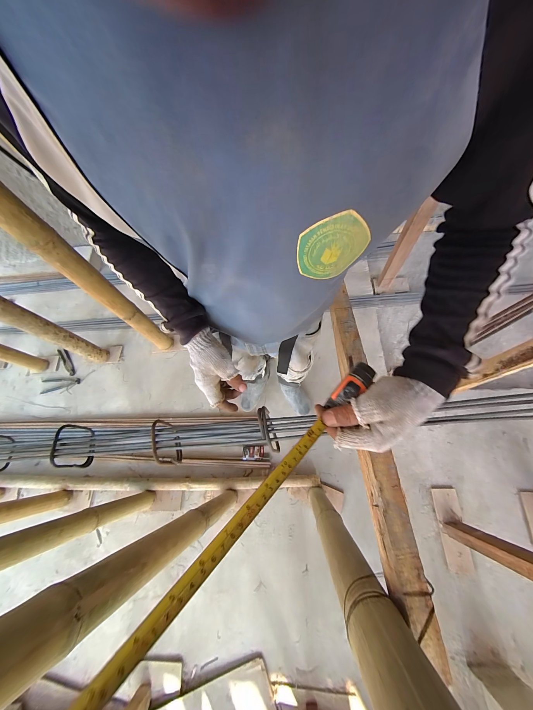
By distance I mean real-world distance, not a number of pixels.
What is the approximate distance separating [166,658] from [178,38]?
5.699 feet

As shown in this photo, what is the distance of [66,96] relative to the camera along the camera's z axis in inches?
5.54

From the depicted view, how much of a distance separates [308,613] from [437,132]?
5.004ft

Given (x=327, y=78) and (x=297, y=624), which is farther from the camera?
(x=297, y=624)

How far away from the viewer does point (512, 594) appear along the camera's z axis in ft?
3.330

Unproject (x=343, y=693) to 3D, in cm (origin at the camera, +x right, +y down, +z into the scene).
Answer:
(30.1, 133.5, 96.4)

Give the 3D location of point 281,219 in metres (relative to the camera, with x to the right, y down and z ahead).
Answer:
(0.012, -0.110, 0.198)

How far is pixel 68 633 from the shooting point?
0.295m

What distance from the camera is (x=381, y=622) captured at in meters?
0.291

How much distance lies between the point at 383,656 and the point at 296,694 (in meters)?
1.255

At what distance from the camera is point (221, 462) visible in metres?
1.282

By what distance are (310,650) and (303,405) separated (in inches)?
38.85

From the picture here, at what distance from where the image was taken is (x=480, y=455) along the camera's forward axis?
48.33 inches

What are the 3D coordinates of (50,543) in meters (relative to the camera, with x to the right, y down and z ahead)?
(-0.607, 0.531, 0.689)

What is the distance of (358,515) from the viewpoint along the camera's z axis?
1.089 m

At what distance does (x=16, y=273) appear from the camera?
170.7 centimetres

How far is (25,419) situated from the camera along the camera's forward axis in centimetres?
127.2

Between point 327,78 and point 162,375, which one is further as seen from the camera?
point 162,375

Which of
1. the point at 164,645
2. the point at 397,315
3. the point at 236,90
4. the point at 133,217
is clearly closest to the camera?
the point at 236,90

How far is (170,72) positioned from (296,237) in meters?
0.126

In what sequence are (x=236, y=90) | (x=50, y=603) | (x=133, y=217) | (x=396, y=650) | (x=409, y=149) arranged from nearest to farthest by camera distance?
(x=236, y=90) < (x=409, y=149) < (x=133, y=217) < (x=396, y=650) < (x=50, y=603)

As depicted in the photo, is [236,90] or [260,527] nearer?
[236,90]

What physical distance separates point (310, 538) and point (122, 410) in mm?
1156
